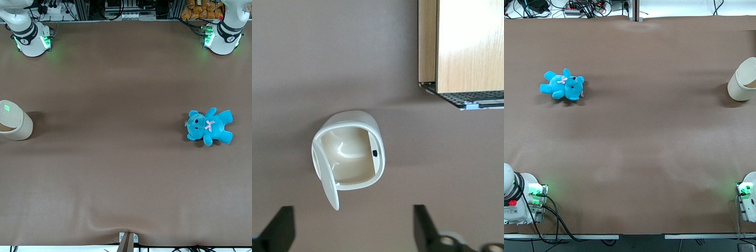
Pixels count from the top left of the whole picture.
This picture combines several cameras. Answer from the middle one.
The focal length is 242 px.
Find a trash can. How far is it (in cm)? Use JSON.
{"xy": [378, 148], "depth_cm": 45.0}
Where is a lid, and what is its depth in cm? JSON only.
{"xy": [327, 186], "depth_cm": 43.0}
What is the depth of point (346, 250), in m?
0.67
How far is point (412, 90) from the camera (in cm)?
55.1
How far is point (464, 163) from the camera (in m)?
0.60
